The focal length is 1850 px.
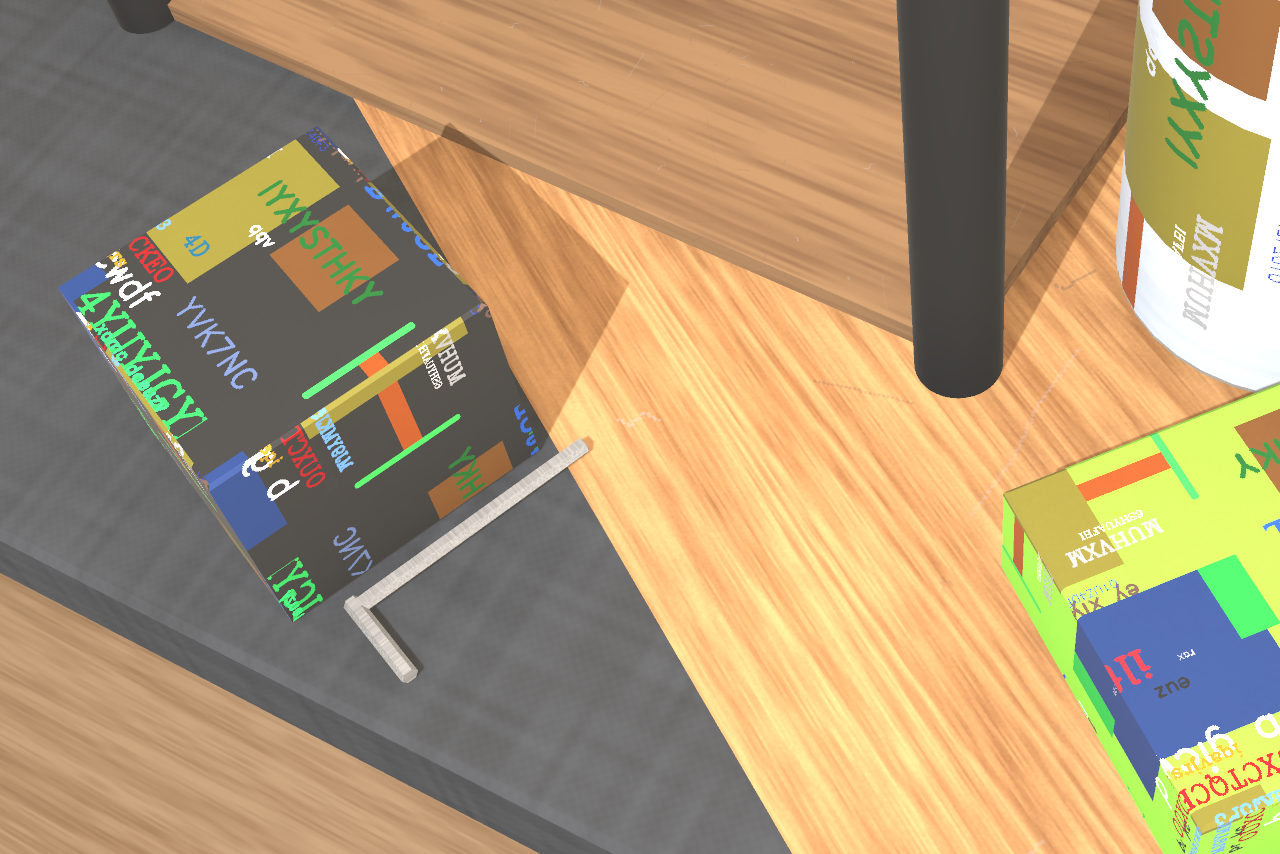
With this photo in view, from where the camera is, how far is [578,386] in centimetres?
39.7

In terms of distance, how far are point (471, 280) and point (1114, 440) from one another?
5.76 inches

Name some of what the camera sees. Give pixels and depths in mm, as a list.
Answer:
- box (308, 367): 345 mm

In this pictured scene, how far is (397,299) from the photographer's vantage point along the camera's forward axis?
0.35 metres

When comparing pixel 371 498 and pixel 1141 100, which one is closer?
pixel 1141 100

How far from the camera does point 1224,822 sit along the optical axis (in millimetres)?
294

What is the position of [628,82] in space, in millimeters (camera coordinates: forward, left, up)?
(439, 3, 82)

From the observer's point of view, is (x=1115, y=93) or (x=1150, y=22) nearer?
(x=1150, y=22)

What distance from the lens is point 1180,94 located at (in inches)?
12.64

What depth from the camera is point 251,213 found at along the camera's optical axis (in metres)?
0.37

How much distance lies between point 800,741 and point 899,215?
12.4 centimetres

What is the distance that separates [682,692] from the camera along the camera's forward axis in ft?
1.16

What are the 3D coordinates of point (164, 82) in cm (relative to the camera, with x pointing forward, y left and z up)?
(47.2, 12.1, 8.8)

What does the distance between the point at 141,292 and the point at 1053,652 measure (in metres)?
0.19

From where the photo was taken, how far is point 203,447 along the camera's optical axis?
0.34m

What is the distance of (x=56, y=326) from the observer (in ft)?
1.41

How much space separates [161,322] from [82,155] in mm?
124

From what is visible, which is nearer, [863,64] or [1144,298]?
[1144,298]
